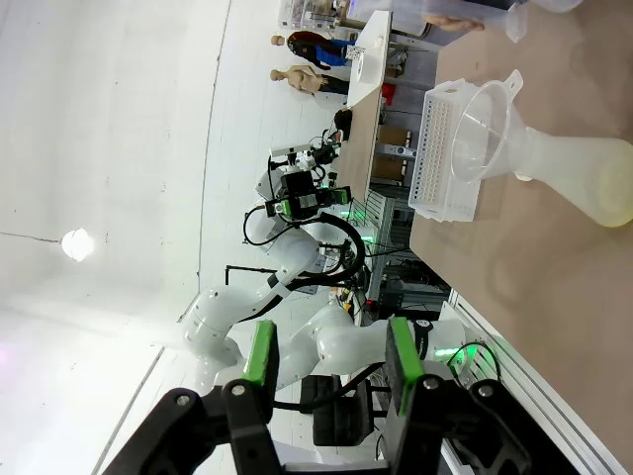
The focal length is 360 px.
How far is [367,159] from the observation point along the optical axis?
1737mm

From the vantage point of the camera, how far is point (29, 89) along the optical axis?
3.644 meters

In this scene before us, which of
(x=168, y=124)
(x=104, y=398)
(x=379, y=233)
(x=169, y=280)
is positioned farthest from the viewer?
(x=169, y=280)

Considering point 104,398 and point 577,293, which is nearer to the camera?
point 577,293

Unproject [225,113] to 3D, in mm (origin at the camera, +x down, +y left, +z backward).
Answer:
(-1743, 1263, -4560)

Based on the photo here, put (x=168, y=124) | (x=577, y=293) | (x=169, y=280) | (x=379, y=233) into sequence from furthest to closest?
1. (x=169, y=280)
2. (x=168, y=124)
3. (x=379, y=233)
4. (x=577, y=293)

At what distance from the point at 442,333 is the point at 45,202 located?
5.790 meters

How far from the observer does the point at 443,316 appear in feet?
3.291

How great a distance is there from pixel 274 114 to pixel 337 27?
1.562m

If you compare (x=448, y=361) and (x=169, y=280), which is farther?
(x=169, y=280)

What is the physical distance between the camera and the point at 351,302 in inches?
82.53

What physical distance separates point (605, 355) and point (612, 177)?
203 millimetres

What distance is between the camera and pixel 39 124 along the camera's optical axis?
3957 mm

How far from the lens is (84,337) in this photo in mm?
3366

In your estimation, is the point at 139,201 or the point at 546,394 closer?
the point at 546,394

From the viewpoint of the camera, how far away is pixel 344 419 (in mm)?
2369

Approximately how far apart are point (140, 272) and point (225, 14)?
12.948 ft

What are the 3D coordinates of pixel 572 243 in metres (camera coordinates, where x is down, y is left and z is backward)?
(0.003, -0.340, -0.395)

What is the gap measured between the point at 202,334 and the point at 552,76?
0.882m

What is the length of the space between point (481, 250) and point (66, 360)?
3.877 meters

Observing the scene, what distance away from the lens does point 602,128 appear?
338 millimetres

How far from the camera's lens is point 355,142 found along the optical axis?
2147 millimetres

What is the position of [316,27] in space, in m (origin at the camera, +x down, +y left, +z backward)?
(-3.053, 0.013, -4.487)
